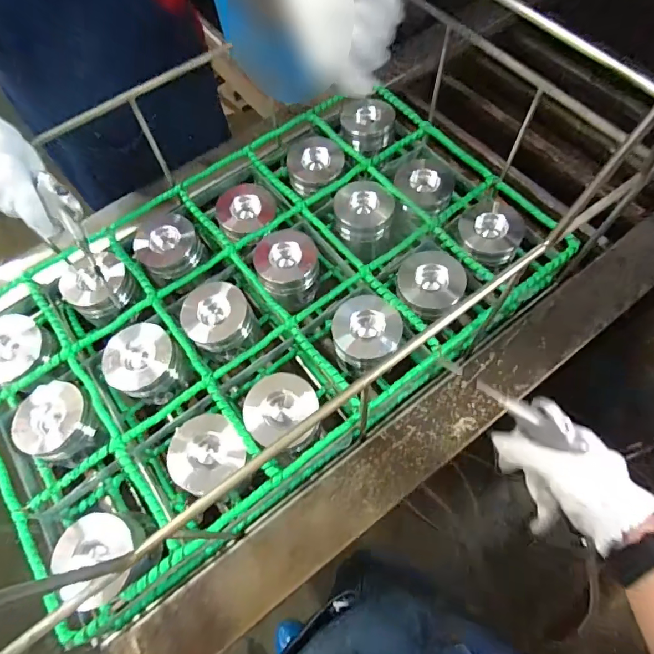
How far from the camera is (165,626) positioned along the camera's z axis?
20.29 inches

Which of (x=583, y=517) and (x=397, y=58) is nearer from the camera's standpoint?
(x=583, y=517)

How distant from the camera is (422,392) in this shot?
2.023ft

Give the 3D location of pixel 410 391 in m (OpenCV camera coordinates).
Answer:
(0.119, 0.092, 0.627)

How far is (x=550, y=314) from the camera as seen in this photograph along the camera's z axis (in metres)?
0.654

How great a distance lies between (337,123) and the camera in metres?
0.779

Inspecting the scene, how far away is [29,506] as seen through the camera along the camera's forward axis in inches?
20.56

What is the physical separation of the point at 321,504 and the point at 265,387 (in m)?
0.163

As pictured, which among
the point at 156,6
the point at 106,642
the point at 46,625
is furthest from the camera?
the point at 156,6

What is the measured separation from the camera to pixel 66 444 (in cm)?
56.2

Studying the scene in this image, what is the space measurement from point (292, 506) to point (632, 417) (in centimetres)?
77.7

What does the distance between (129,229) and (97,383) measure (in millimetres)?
258

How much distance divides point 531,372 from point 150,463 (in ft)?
1.816

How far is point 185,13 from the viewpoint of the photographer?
0.703m

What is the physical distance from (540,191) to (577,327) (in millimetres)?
301

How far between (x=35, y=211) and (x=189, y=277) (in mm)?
204

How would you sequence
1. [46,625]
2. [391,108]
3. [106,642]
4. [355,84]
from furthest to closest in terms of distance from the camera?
[391,108] > [106,642] > [355,84] > [46,625]

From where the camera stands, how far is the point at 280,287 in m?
0.668

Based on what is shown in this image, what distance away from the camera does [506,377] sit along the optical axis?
0.619 meters

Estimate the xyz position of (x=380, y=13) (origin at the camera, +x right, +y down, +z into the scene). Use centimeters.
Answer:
(5.1, -29.8, 42.0)

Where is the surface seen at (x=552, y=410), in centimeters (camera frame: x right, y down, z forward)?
(20.8, 7.7, 40.7)

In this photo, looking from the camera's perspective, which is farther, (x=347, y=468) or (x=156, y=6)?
(x=156, y=6)
